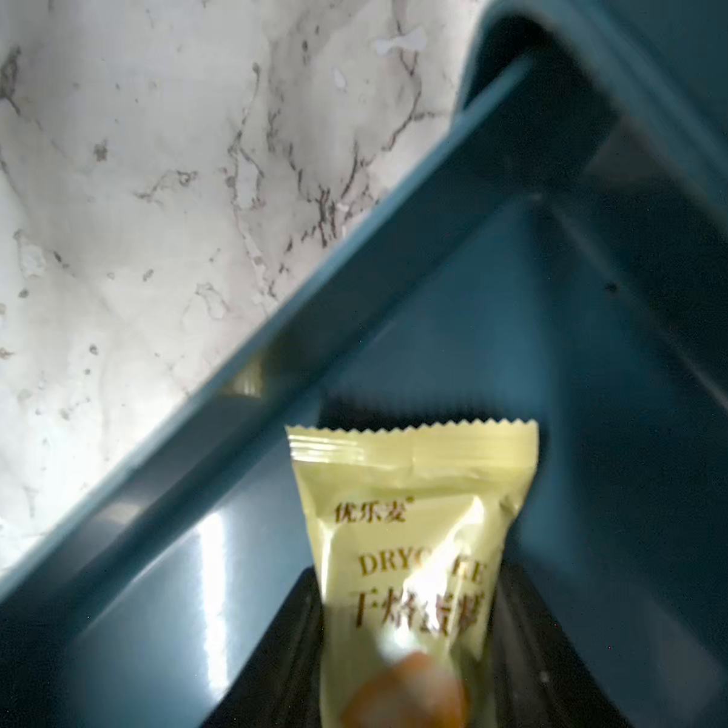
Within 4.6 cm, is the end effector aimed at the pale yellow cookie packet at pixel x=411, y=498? Yes.
